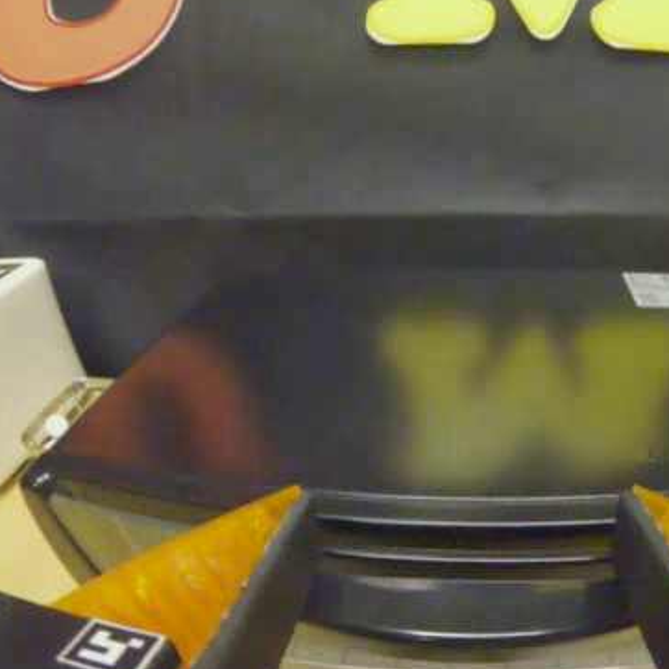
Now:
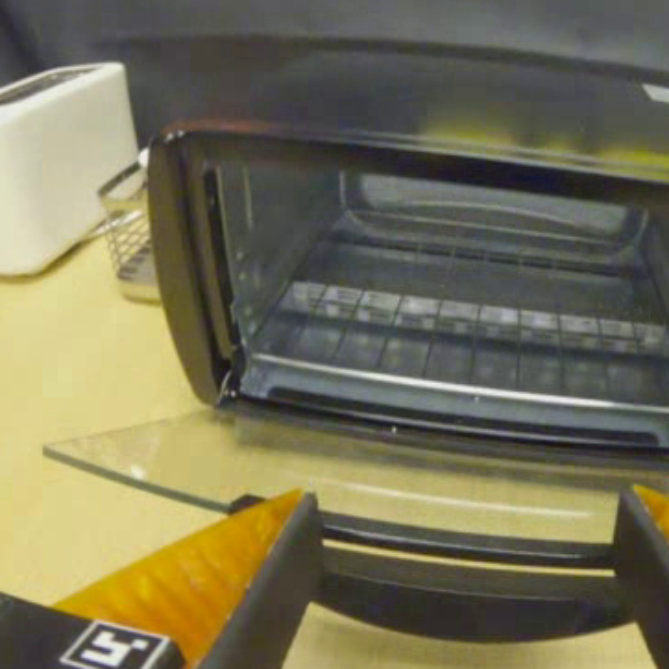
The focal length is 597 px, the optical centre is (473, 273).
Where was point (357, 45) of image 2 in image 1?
[294, 218]
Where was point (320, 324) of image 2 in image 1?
hidden
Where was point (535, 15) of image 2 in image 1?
[489, 165]
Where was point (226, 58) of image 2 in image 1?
[155, 240]
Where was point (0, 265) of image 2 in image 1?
out of view
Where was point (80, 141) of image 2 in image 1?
[7, 354]
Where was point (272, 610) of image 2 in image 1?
on the gripper
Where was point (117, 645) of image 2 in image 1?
on the gripper
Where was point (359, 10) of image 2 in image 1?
[291, 177]
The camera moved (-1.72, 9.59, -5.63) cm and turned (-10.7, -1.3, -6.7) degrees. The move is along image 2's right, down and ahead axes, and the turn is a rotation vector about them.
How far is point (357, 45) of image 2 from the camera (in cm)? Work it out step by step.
Match in image 1: (294, 218)
Lens distortion: too large to triangulate
Depth by eye ≈ 55.1 cm
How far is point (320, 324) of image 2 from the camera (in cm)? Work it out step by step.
Match in image 1: hidden, so can't triangulate
Depth by eye ≈ 34.0 cm
